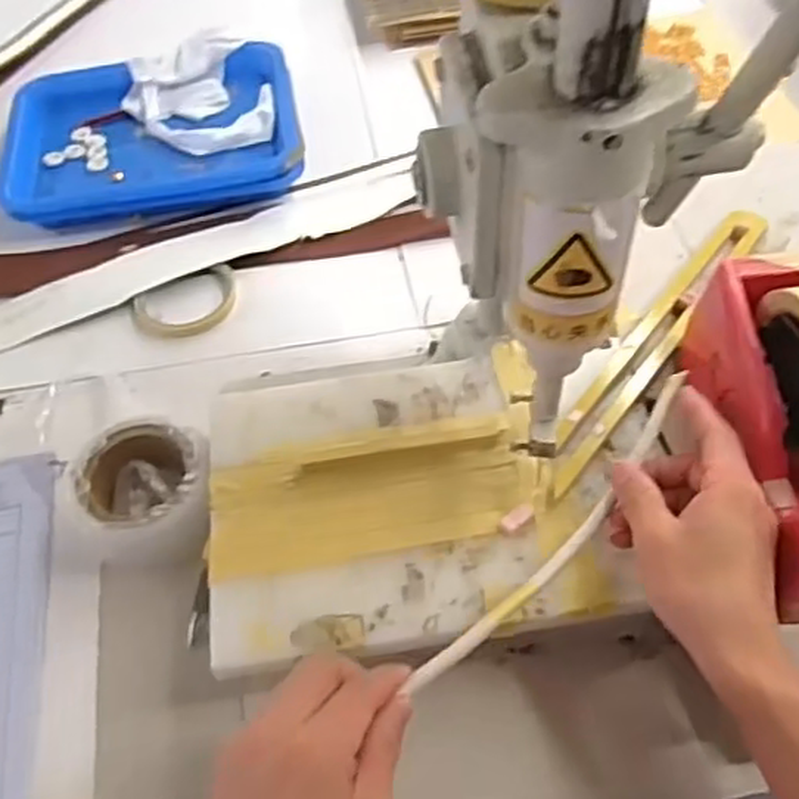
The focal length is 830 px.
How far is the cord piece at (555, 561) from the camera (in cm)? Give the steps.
Edge pixels: (686, 377), (408, 696)
Actual size ≈ 24.3 cm
Size in pixels = √((686 − 408)² + (696 − 377)²) = 423 px
Depth = focal length × actual size ÷ size in pixels = 830 × 24.3 ÷ 423 = 47.7 cm
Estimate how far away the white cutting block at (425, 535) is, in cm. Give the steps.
Edge pixels: (207, 557), (628, 557)
Actual size ≈ 27.3 cm
Size in pixels = 628 − 207 = 421 px
Depth = focal length × actual size ÷ size in pixels = 830 × 27.3 ÷ 421 = 53.8 cm
